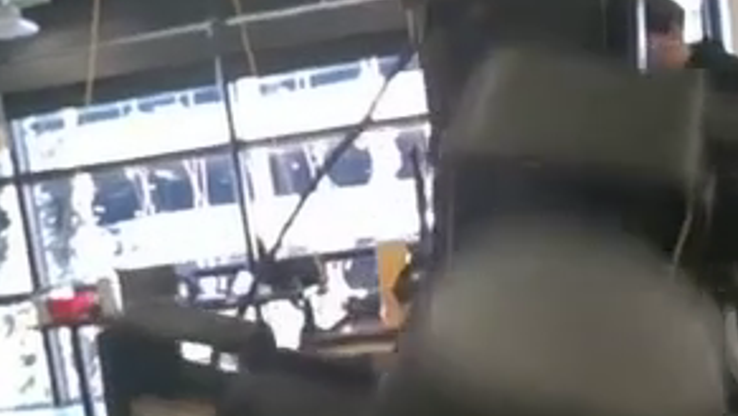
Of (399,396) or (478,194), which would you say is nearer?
(399,396)

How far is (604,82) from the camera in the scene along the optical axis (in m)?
0.16

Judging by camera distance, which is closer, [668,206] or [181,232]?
[668,206]

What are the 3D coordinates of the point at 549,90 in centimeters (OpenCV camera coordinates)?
(3.4, -2.2, 15.9)

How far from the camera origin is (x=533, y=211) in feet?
0.48

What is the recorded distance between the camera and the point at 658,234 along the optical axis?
14.5 centimetres

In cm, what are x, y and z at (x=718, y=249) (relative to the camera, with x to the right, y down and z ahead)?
(6.7, 0.8, 15.5)

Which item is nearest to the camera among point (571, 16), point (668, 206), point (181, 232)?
point (668, 206)

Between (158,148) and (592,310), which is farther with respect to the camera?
(158,148)

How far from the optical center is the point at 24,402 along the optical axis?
4758 millimetres

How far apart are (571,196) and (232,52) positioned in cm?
458.7

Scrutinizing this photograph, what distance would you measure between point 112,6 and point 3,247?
150.7 centimetres

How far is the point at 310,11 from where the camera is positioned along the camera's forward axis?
452.0cm

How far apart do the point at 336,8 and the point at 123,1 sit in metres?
1.19

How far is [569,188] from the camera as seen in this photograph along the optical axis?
14.5 centimetres

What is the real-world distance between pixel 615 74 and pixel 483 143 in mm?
34

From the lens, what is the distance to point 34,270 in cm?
475.0

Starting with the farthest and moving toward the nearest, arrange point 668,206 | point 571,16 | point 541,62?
point 571,16
point 541,62
point 668,206

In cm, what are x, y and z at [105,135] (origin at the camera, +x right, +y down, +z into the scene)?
(-147.1, -39.1, 469.2)

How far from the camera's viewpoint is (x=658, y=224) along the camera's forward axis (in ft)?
0.47

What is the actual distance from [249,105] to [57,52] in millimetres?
1159

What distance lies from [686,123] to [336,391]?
0.275 feet

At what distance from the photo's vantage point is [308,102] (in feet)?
14.81
